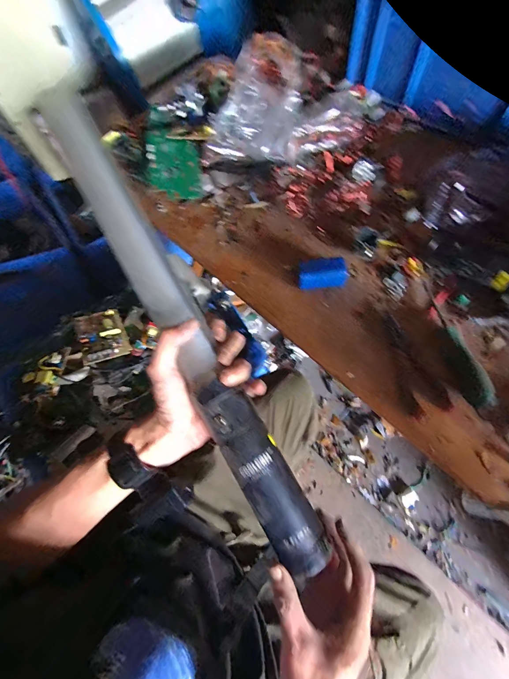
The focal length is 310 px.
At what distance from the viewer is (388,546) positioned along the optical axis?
0.91 m

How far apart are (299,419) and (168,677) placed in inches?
15.77

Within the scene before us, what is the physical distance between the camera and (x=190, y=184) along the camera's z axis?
56.7cm

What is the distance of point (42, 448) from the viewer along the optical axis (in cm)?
68.5

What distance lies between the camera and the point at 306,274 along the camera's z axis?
18.23 inches

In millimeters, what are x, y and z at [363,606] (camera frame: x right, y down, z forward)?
(93, 228, 262)

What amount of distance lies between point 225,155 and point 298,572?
24.84 inches

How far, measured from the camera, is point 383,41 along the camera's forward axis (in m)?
0.59

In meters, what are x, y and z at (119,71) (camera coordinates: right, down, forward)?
(-0.398, -0.790, 0.907)

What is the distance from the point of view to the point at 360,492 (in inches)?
38.79

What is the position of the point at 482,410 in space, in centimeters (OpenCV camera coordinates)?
(27.3, 8.5, 36.7)

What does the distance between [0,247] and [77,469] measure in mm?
1738

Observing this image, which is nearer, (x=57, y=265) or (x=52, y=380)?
(x=52, y=380)

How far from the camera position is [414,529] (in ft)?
3.07

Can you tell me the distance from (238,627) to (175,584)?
97 millimetres

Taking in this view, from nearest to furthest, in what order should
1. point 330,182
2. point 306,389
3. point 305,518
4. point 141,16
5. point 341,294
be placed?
point 305,518, point 341,294, point 330,182, point 306,389, point 141,16

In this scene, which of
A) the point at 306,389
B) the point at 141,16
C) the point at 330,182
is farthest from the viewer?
the point at 141,16

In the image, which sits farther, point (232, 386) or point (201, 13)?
point (201, 13)

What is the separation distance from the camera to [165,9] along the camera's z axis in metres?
0.84

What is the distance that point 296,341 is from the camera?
461mm

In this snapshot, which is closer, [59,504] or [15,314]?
[59,504]

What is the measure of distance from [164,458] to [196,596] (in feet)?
0.73

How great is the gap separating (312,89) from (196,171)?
373 mm
